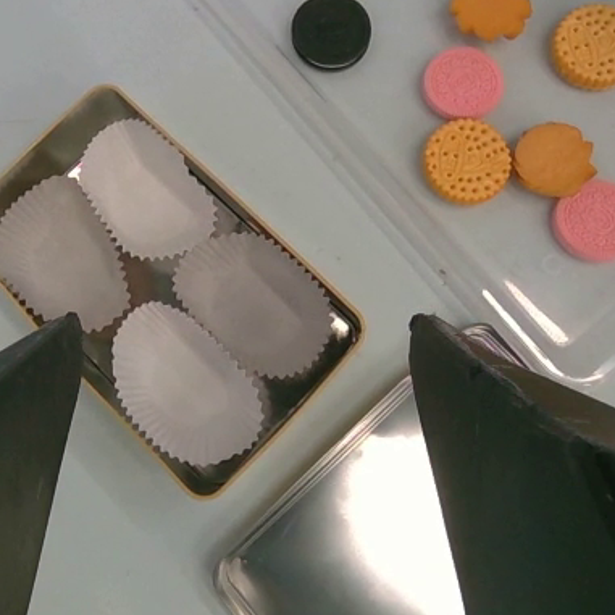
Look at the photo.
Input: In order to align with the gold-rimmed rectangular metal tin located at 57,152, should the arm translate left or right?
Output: left
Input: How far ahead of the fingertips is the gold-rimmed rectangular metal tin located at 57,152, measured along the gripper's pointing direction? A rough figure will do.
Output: 18 centimeters
